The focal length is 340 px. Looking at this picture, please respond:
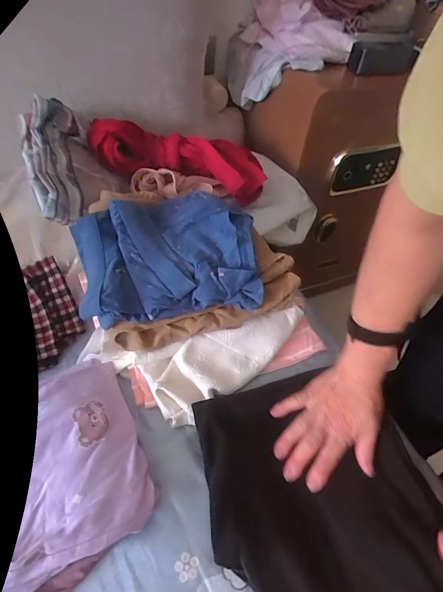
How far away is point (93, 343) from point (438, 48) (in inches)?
18.41

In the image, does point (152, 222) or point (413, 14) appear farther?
point (413, 14)

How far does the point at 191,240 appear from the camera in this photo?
524 millimetres

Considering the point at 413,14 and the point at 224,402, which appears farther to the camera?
the point at 413,14

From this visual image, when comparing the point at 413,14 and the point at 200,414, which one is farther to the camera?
the point at 413,14

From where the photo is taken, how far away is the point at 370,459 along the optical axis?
419mm

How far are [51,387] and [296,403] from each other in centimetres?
31.5

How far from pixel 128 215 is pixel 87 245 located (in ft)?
0.247

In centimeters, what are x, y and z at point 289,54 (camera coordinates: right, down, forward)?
(14.7, -52.4, 74.3)

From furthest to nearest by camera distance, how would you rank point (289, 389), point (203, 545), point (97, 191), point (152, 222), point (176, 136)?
point (176, 136) > point (97, 191) > point (152, 222) > point (289, 389) > point (203, 545)

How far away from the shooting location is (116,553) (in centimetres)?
35.9

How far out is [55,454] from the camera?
0.380 m

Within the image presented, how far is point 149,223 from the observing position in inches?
21.05

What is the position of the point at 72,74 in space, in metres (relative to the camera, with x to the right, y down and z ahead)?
(-0.275, -0.408, 0.631)

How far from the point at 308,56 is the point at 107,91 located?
429 mm

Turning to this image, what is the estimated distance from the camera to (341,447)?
1.373ft

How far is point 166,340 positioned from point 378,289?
270 millimetres

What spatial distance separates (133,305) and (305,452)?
282 millimetres

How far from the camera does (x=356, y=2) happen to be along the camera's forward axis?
761 mm

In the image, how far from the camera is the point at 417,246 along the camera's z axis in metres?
0.308

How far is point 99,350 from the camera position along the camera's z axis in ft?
1.583

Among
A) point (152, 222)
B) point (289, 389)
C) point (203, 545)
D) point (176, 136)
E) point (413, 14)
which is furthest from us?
point (413, 14)

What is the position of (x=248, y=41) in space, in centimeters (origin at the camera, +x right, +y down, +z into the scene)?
(6.5, -61.0, 82.3)
